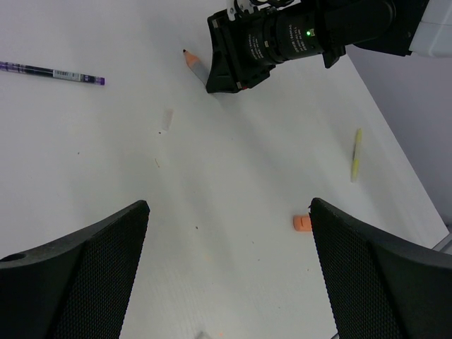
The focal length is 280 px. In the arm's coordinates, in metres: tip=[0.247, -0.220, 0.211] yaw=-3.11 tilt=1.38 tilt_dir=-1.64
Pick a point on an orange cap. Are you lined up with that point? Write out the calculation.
Orange cap: at (301, 222)
Spot straight below the gripper: (148, 261)
Offset right in the picture ≈ 0.215 m
Offset up in the picture ≈ 0.069 m
Picture right, in the arm's axes = (cos(yaw), sin(yaw)) = (cos(-3.11), sin(-3.11)) = (-1.000, -0.032)
Picture up, in the arm's axes = (-sin(yaw), cos(yaw)) = (0.032, -1.000)
Move = offset right × picture right + offset up × picture up = 0.215 × (-1.000, -0.032) + 0.069 × (0.032, -1.000) = (-0.213, -0.076) m
Goal = tip + move = (0.247, -0.220) + (-0.213, -0.076) = (0.034, -0.296) m
Distance to move = √((-0.213)² + (-0.076)²) = 0.226 m
Lined up (within 0.02 m)? 0.226 ≥ 0.02, so no
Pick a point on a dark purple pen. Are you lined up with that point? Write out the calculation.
Dark purple pen: at (85, 78)
Spot straight below the gripper: (148, 261)
Offset right in the picture ≈ -0.111 m
Offset up in the picture ≈ 0.216 m
Picture right, in the arm's axes = (cos(yaw), sin(yaw)) = (cos(-3.11), sin(-3.11)) = (-1.000, -0.032)
Picture up, in the arm's axes = (-sin(yaw), cos(yaw)) = (0.032, -1.000)
Move = offset right × picture right + offset up × picture up = -0.111 × (-1.000, -0.032) + 0.216 × (0.032, -1.000) = (0.118, -0.212) m
Goal = tip + move = (0.247, -0.220) + (0.118, -0.212) = (0.365, -0.432) m
Distance to move = √(0.118² + (-0.212)²) = 0.243 m
Lined up (within 0.02 m)? 0.243 ≥ 0.02, so no
